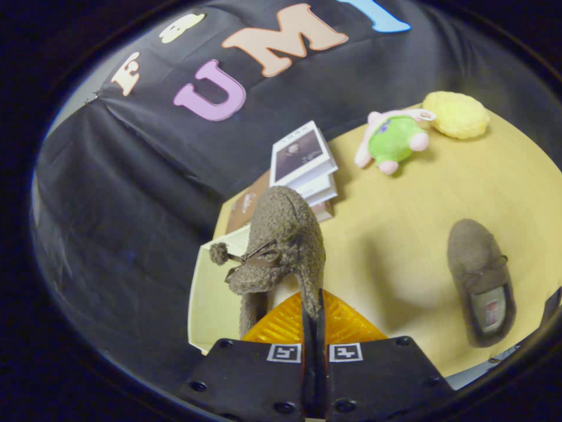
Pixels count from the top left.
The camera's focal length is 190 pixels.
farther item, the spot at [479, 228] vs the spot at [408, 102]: The spot at [408, 102].
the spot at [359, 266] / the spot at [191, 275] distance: 74 centimeters.
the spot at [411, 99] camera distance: 51 centimeters.
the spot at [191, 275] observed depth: 76 centimeters.
